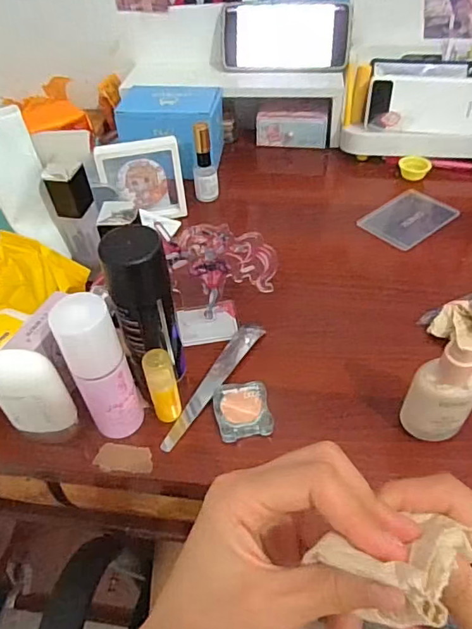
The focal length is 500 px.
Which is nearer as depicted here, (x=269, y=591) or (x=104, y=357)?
(x=269, y=591)

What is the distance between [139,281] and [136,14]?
50.8 centimetres

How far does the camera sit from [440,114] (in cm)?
64.8

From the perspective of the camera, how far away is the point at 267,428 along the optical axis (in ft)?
1.27

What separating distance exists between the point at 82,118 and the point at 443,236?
1.610 feet

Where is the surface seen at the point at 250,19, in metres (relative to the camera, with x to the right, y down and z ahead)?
(0.019, -0.386, 0.651)

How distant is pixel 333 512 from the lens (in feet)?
0.63

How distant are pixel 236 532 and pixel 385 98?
61.4 cm

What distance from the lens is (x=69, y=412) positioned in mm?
366

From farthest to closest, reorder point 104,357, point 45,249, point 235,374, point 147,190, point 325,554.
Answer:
point 147,190
point 45,249
point 235,374
point 104,357
point 325,554

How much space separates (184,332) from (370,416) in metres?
0.18

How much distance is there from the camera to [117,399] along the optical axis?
0.36m

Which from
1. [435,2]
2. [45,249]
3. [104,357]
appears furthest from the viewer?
[435,2]

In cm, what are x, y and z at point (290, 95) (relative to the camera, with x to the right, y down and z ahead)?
(7.3, -29.4, 66.9)

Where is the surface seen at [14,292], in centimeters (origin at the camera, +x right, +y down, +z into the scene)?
(-20.9, -2.1, 46.9)

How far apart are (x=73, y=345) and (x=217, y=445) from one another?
13.7 centimetres

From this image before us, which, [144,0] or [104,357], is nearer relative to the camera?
[104,357]

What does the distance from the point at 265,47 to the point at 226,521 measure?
2.091ft

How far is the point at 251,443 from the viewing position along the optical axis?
1.259ft

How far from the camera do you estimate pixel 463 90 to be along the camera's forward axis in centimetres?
63.0

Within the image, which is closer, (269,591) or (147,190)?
(269,591)

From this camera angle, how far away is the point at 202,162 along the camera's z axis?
576mm

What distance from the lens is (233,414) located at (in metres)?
0.39
